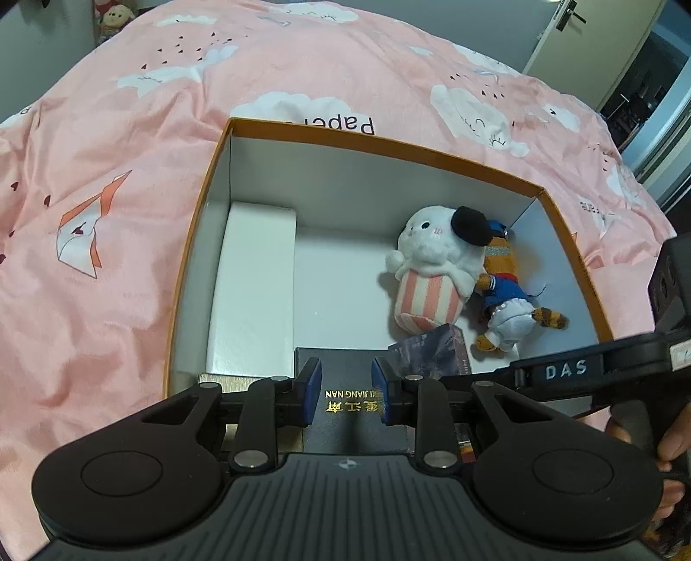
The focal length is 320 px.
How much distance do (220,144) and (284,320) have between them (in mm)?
126

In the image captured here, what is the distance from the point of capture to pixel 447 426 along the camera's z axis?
0.072 metres

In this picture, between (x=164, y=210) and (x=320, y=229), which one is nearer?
(x=164, y=210)

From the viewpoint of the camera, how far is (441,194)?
273mm

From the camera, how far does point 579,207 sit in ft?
1.308

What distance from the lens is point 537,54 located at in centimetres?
127.8

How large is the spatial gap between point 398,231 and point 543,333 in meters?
0.175

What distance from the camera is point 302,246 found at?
11.33 inches

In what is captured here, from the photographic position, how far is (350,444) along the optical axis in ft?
0.602

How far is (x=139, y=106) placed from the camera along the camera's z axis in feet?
0.921

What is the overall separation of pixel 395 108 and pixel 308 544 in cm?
40.0

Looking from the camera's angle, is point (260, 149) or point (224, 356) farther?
point (260, 149)

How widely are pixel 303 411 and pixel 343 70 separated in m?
0.397

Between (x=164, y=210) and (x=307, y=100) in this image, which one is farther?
(x=307, y=100)

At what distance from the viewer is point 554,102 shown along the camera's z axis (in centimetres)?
76.9

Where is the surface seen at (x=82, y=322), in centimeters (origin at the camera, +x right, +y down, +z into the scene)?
(-18.8, 2.5, 17.0)

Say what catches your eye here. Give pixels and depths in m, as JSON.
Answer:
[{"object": "white plush", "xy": [436, 276], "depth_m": 0.242}, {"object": "pink quilt", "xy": [108, 181], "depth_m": 0.242}, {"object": "orange box", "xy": [197, 242], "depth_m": 0.151}, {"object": "dark grey box", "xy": [346, 380], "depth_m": 0.205}, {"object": "long white block", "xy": [255, 289], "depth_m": 0.225}]

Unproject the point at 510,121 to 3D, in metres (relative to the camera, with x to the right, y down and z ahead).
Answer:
(0.318, -0.323, 0.506)
